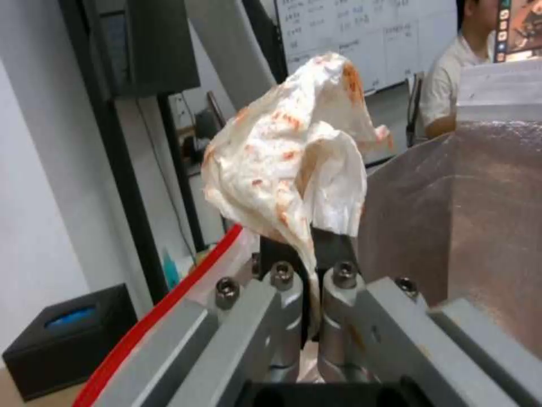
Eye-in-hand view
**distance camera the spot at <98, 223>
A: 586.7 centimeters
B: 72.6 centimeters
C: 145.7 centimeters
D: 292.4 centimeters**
B

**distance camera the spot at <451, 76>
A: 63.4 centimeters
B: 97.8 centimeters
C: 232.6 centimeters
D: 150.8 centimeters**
D

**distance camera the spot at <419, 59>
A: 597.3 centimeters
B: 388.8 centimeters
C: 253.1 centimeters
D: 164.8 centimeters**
C

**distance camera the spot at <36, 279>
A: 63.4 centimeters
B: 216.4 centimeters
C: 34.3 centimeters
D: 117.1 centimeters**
A

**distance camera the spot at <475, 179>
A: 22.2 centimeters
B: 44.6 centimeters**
A

